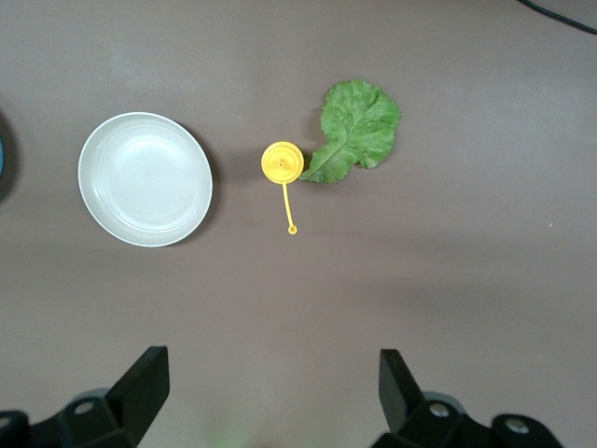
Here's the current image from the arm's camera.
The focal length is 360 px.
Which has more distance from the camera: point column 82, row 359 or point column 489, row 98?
Point column 82, row 359, it's more distant.
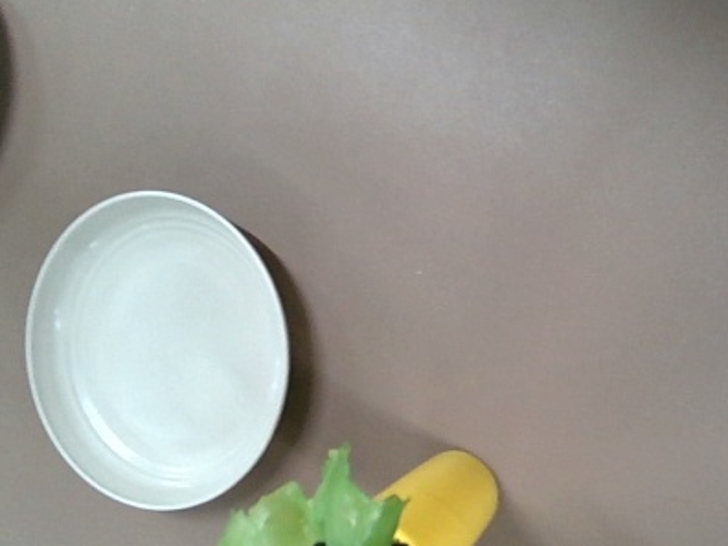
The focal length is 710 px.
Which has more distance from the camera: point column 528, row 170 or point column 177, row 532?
Point column 177, row 532, it's more distant.
